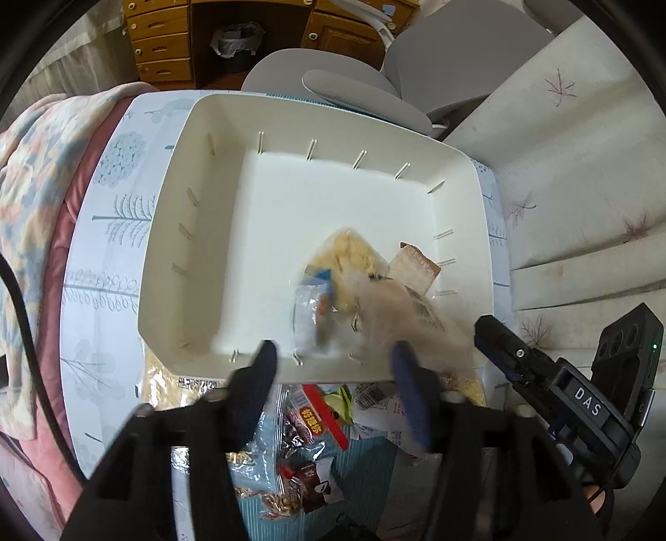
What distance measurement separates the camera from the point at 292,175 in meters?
0.278

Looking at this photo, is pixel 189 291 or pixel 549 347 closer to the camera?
pixel 189 291

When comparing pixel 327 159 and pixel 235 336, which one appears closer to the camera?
pixel 235 336

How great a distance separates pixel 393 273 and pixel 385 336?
0.095 metres

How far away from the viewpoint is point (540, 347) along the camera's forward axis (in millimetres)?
292

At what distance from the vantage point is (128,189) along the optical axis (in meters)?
0.219

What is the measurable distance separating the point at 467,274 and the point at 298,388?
0.740 ft

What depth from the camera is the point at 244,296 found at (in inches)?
9.71

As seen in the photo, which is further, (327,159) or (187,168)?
(327,159)

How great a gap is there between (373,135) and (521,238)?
31.3cm

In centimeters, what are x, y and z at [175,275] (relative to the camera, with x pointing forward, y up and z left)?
(19.8, 0.6, 14.0)

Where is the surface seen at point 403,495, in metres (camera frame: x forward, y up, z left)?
(0.264, -0.308, -0.102)

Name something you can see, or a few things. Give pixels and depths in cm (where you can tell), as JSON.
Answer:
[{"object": "blanket", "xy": [38, 175]}, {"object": "cushion", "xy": [583, 187]}, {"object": "cracker pack", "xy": [354, 254], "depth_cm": 25.5}, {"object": "blue snack packet", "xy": [316, 308], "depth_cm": 25.5}, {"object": "brown wafer pack", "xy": [416, 266], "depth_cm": 29.5}, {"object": "grey chair", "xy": [375, 83]}]

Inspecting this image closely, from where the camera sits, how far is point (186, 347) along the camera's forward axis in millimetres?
214

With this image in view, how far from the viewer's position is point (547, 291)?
0.290 metres

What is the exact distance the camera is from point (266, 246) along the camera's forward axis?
26.0cm

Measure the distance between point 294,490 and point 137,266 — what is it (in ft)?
0.956

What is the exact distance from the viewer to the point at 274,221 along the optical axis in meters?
0.266
